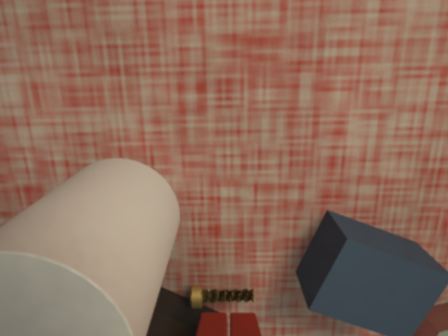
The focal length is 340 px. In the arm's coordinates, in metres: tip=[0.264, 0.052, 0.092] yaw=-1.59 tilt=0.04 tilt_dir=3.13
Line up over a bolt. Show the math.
Bolt: at (219, 295)
Where the gripper would land: (228, 282)
Error right in the picture ≈ -0.003 m
Error up in the picture ≈ -0.001 m
Picture right, in the arm's axes = (cos(yaw), sin(yaw)) = (cos(-1.59), sin(-1.59)) = (-0.019, -1.000)
Picture up, in the arm's axes = (-sin(yaw), cos(yaw)) = (1.000, -0.019)
Move = error right * picture right + error up * picture up = -0.003 * (-0.019, -1.000) + (-0.001) * (1.000, -0.019) = (-0.001, 0.003) m
Goal = tip + move = (0.264, 0.052) + (-0.001, 0.003) = (0.263, 0.055) m
Length of the move = sqrt((-0.001)^2 + 0.003^2) = 0.003 m
Already lined up (within 0.02 m)? 0.003 < 0.02, so yes
